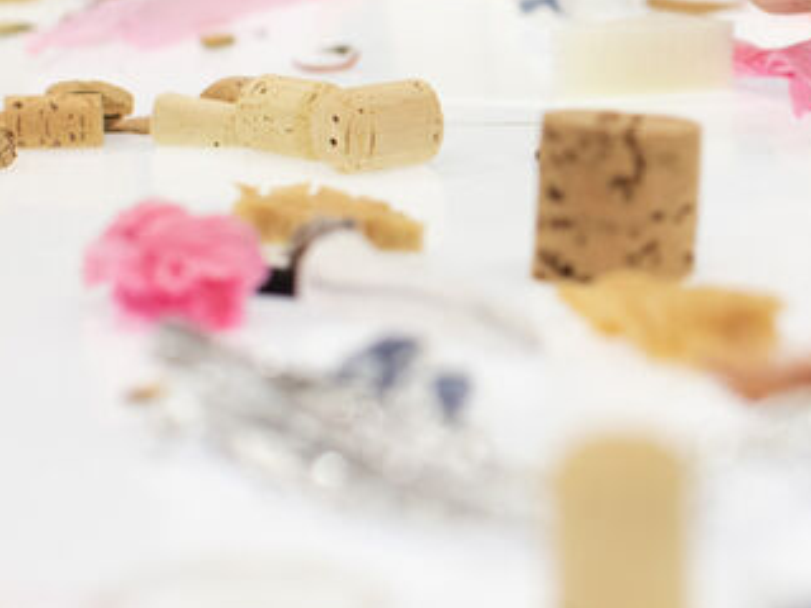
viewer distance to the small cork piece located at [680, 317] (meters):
0.688
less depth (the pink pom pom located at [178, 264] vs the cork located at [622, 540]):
cork
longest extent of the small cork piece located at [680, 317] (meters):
0.045
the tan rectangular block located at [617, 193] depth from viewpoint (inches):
28.6
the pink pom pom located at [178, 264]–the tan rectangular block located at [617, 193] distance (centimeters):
9.3
